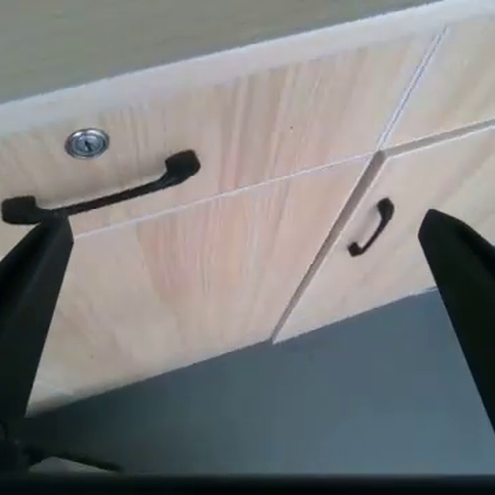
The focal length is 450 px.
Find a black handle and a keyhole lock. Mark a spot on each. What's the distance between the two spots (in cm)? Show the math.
Black handle: at (19, 211), depth ≈ 27.5 cm
Keyhole lock: at (87, 143), depth ≈ 25.3 cm
Offset across the image ≈ 6.0 cm
Depth offset = 27.5 - 25.3 = 2.2 cm
Total distance = √(offset across the image² + depth offset²) = √(6.0² + 2.2²) = 6.4 cm
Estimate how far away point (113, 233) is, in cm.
35.3
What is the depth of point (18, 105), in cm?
21.8
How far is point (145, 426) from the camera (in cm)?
100.1
